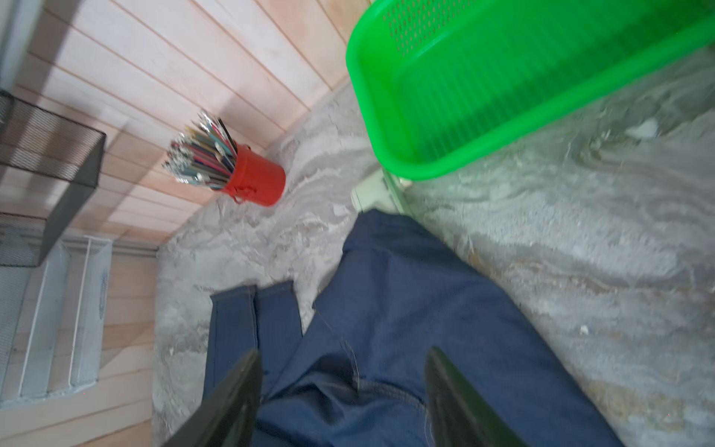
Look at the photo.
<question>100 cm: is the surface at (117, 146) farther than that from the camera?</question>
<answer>No</answer>
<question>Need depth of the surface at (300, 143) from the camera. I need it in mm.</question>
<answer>Depth: 563 mm.</answer>
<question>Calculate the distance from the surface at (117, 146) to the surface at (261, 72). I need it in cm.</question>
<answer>Roughly 31.8 cm.</answer>
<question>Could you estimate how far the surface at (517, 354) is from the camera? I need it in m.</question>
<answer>That's 0.275 m.</answer>
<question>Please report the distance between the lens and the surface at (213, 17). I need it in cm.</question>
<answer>About 36.2 cm from the camera.</answer>
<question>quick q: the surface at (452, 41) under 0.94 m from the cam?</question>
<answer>Yes</answer>
